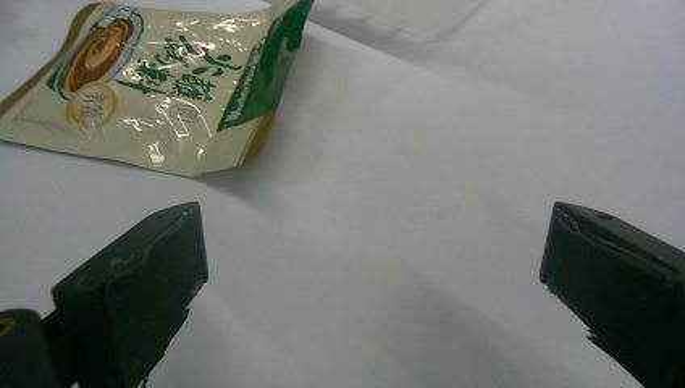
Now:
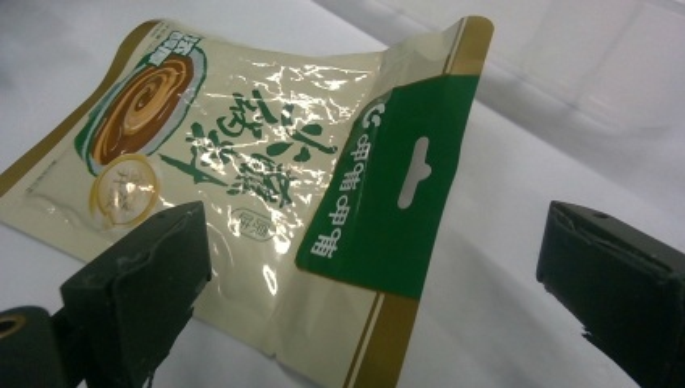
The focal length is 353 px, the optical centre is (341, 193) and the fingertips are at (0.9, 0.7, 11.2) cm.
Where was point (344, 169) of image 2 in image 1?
[245, 74]
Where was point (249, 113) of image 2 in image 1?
[178, 50]
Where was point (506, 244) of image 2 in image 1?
[351, 106]
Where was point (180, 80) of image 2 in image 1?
[124, 33]
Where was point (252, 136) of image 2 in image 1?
[182, 64]
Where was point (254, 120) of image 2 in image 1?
[182, 54]
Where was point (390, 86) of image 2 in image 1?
[271, 22]
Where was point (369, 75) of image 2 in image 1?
[260, 21]
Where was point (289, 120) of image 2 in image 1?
[207, 53]
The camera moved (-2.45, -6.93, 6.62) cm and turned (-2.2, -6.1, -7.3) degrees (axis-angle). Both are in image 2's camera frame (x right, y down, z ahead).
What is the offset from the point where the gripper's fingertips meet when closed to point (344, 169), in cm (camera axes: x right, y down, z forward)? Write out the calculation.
In image 1: (245, 74)
Lens distortion: small
Corrected for the turn = (245, 74) rotated by (2.2, 6.1, 7.3) degrees = (300, 53)
Shift in y = 53 − 169 = -116 px
Pixels from centre = 53 − 193 = -140 px
Depth = (focal length × move down − pixels from centre × move ahead) ÷ shift = (353 × (-6.93) − (-140) × 6.62) ÷ (-116) = (-2446.29 − (-926.8)) ÷ (-116) = -1519.49 ÷ (-116) = 13.1 cm
Right of the camera = (x − centre x) × depth ÷ focal length = (344 − 341) × 13.1 ÷ 353 = 0.1 cm
Down from the camera = (y − centre y) × depth ÷ focal length = (169 − 193) × 13.1 ÷ 353 = -0.9 cm
Offset = (right, down, depth) − fingertips = (0.1, -0.9, 13.1) − (0.9, 0.7, 11.2) = (-0.8, -1.6, 1.9) cm
Between the fingers? no
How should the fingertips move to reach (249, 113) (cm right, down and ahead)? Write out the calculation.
In image 1: (178, 50)
Lens distortion: small
Corrected for the turn = (178, 50) rotated by (2.2, 6.1, 7.3) degrees = (239, 23)
Shift in y = 23 − 113 = -90 px
Pixels from centre = 23 − 193 = -170 px
Depth = (focal length × move down − pixels from centre × move ahead) ÷ shift = (353 × (-6.93) − (-170) × 6.62) ÷ (-90) = (-2446.29 − (-1125.4)) ÷ (-90) = -1320.89 ÷ (-90) = 14.7 cm
Right of the camera = (x − centre x) × depth ÷ focal length = (249 − 341) × 14.7 ÷ 353 = -3.8 cm
Down from the camera = (y − centre y) × depth ÷ focal length = (113 − 193) × 14.7 ÷ 353 = -3.3 cm
Offset = (right, down, depth) − fingertips = (-3.8, -3.3, 14.7) − (0.9, 0.7, 11.2) = (-4.7, -4.0, 3.5) cm
Between the fingers? no
